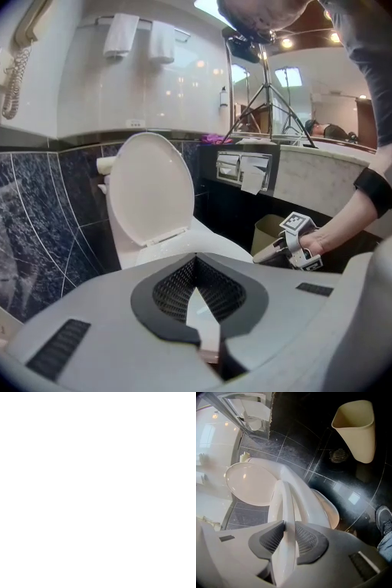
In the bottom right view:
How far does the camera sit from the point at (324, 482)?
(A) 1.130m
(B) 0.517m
(B) 0.517m
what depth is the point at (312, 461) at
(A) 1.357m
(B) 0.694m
(B) 0.694m
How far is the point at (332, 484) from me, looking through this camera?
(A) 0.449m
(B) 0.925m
(A) 0.449m
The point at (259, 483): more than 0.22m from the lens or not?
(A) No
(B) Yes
(B) Yes
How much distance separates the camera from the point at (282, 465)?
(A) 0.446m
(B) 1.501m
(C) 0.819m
(A) 0.446m
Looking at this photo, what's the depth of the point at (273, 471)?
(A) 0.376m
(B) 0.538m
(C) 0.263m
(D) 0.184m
(A) 0.376m
